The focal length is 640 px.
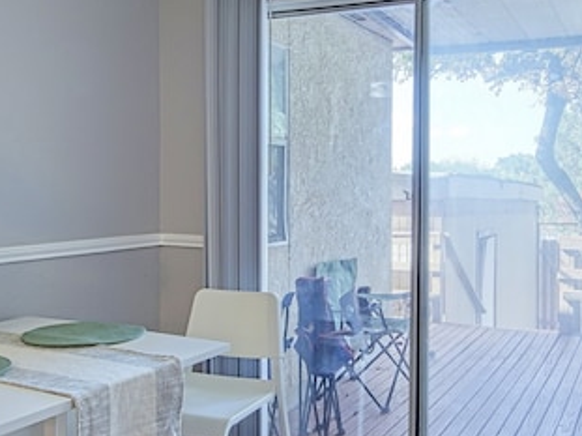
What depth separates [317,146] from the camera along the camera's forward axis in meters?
2.87

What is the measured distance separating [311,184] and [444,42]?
0.84 meters

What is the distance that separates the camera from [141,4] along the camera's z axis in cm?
308

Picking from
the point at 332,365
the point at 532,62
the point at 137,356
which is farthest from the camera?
the point at 332,365

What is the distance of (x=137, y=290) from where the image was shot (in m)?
3.08

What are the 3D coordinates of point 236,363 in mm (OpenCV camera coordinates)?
(-234, 655, 2880)

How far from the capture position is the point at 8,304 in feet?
8.30

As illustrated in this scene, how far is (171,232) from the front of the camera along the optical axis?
317 cm

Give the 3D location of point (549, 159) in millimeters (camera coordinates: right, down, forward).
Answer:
(980, -221, 2325)

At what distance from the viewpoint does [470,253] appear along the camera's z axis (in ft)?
8.21

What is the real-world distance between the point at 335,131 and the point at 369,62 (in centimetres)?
33

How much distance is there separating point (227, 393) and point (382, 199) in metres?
1.01

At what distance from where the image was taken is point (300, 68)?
2917 millimetres

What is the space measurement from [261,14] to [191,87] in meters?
0.51

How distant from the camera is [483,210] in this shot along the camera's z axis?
247 cm

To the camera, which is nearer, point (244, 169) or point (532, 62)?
point (532, 62)

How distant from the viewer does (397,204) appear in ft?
8.66

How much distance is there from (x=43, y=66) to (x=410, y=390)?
1.95 meters

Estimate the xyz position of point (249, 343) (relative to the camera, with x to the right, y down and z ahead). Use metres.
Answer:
(-0.15, 0.49, 2.50)

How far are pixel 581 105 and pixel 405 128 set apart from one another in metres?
0.70

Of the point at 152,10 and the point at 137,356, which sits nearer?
the point at 137,356

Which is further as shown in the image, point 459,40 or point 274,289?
point 274,289

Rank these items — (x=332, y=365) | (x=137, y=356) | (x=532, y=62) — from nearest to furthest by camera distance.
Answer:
(x=137, y=356) → (x=532, y=62) → (x=332, y=365)
